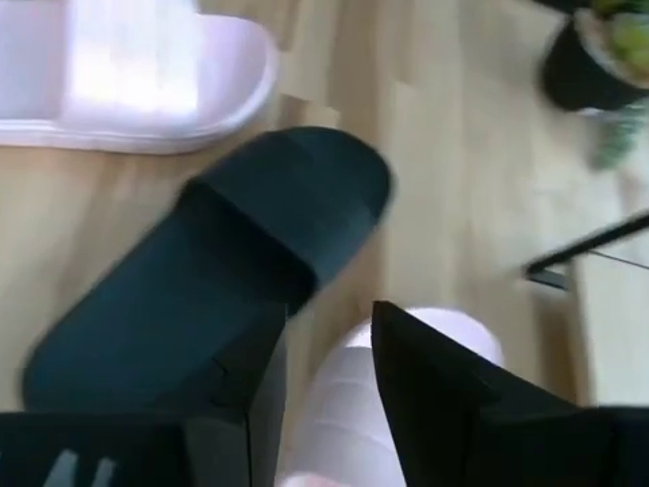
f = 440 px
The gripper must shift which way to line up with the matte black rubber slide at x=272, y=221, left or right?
left

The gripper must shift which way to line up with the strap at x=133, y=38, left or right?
left

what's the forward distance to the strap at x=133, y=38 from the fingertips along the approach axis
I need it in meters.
0.160

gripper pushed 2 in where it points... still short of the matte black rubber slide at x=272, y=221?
Yes.

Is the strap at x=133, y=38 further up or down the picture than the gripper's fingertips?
Up.

